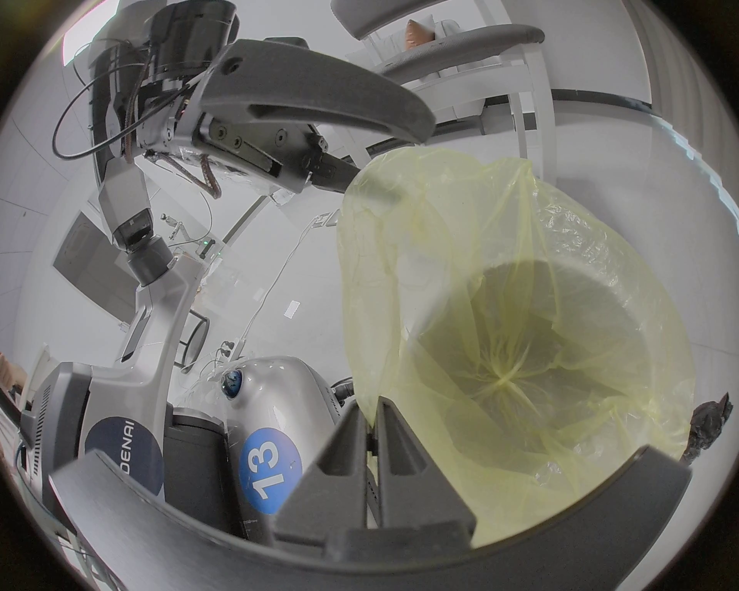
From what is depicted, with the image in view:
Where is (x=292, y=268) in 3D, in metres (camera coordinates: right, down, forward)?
(-0.383, -0.137, 0.958)

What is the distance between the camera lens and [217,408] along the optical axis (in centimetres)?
26.3

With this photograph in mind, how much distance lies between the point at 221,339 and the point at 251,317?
334 millimetres

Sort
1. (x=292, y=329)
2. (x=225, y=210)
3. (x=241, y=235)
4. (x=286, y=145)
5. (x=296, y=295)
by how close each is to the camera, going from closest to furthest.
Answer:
(x=286, y=145), (x=292, y=329), (x=296, y=295), (x=241, y=235), (x=225, y=210)

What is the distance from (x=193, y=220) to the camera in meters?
2.599

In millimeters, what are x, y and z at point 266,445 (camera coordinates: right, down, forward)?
(-116, 169, 177)

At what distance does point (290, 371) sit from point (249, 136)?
25.8 cm

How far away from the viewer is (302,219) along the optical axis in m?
1.302

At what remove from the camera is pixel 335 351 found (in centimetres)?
53.9

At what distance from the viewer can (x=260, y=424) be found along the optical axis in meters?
0.198

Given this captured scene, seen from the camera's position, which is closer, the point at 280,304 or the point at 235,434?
the point at 235,434

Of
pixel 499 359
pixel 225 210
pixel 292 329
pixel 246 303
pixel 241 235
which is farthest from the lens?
pixel 225 210

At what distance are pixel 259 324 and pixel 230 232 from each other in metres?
3.123

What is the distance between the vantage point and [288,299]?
2.686ft

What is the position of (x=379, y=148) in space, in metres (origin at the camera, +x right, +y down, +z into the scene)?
(0.079, -1.144, 1.340)

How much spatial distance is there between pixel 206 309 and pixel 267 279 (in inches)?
43.34

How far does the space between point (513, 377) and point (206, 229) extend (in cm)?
419.5

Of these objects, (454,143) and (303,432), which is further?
(454,143)

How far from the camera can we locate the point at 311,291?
761 mm

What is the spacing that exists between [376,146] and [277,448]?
5.767 feet

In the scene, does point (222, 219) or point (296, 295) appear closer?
point (296, 295)

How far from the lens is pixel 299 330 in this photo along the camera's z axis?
67.1 centimetres

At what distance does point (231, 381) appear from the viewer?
0.799 feet
